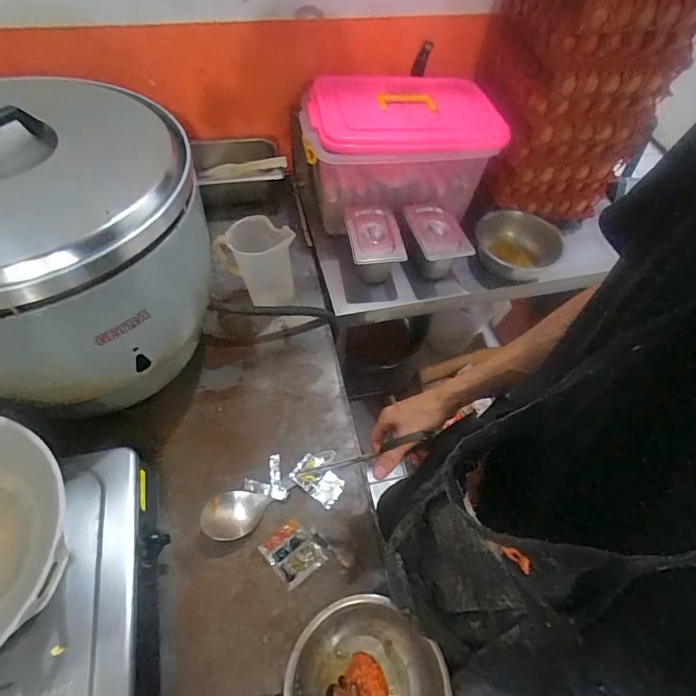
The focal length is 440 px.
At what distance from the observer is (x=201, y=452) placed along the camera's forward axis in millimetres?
784

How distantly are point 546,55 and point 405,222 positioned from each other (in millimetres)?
390

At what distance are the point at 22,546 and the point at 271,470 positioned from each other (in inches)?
13.79

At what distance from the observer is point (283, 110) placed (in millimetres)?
1085

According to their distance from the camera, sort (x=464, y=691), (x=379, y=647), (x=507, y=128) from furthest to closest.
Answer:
(x=507, y=128)
(x=379, y=647)
(x=464, y=691)

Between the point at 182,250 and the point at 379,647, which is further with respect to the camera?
the point at 182,250

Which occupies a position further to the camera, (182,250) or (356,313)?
(356,313)

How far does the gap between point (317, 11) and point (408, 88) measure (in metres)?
0.257

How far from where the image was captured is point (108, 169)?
795 millimetres

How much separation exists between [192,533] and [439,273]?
2.390ft

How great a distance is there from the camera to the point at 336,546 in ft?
2.314

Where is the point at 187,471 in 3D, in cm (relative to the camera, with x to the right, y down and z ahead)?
(-27.8, 21.4, 75.8)

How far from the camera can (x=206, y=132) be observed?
110.0 centimetres

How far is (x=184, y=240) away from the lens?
2.666 ft

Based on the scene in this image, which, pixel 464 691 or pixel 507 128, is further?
pixel 507 128

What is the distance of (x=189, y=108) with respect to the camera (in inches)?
40.04

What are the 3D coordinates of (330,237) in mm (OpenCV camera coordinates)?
(-43, -268, 1060)

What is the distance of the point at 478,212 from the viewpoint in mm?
1028

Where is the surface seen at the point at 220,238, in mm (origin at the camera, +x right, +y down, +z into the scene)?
(-245, -211, 843)

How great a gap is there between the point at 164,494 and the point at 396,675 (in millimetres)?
445

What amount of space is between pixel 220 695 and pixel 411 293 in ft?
2.563

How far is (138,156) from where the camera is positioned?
0.771 metres

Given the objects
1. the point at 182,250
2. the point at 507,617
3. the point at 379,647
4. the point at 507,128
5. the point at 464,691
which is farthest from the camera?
the point at 507,128
